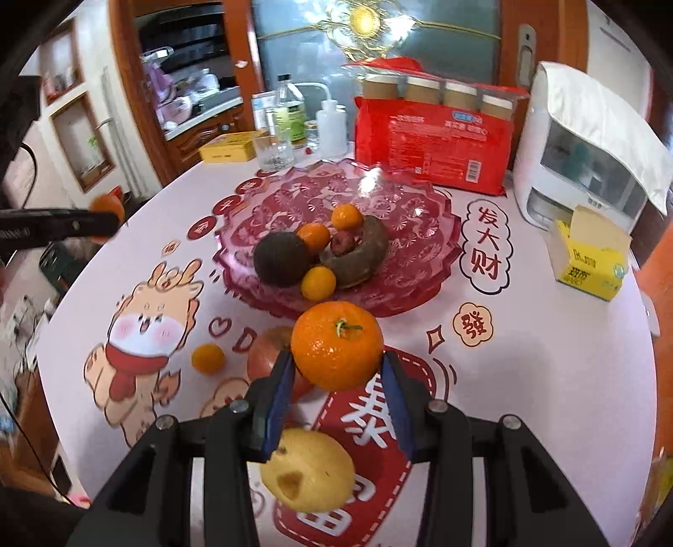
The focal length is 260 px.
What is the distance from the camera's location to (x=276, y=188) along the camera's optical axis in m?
0.340

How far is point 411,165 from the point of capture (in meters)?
0.398

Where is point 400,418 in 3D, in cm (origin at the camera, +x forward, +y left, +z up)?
(7.9, -2.1, -4.4)

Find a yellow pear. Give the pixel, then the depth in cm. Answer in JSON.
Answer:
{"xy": [309, 469], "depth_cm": 13.9}

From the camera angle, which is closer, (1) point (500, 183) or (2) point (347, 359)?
(2) point (347, 359)

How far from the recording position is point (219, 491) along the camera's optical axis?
0.132ft

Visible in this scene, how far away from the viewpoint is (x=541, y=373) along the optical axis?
20.7 cm

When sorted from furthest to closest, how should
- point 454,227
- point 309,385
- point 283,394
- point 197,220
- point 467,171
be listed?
point 197,220 → point 467,171 → point 454,227 → point 309,385 → point 283,394

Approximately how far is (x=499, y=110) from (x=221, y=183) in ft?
1.872

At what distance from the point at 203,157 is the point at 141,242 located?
33.1 centimetres

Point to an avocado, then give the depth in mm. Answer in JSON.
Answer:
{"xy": [281, 260], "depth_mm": 234}

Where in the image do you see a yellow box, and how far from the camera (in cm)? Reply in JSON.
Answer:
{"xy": [229, 148], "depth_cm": 53.7}

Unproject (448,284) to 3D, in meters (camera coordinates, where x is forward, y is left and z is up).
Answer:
(0.290, -0.133, 0.007)

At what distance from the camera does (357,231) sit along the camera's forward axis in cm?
31.6

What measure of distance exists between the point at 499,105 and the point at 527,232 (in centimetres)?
22.1

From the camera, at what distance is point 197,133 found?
3.763ft

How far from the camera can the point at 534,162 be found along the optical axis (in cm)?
27.1

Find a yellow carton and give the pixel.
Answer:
[589, 261]

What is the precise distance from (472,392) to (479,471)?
0.081 m

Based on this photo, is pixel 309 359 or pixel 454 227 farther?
pixel 454 227

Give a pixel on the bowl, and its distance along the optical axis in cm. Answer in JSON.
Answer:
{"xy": [425, 248], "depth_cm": 27.3}

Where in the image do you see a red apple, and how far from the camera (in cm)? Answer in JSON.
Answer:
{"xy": [265, 358], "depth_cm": 19.3}

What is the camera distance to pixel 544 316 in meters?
0.248
